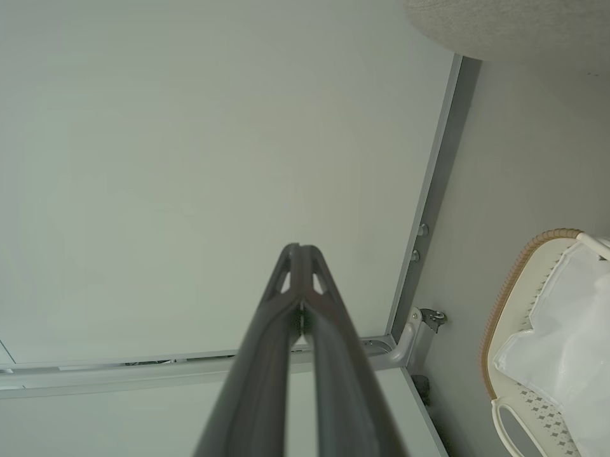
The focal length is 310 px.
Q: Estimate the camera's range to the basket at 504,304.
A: About 43.1 centimetres from the camera.
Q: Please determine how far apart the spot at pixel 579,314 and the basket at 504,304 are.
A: 10.0 centimetres or so.
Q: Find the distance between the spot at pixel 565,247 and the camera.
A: I'd say 36.6 centimetres.
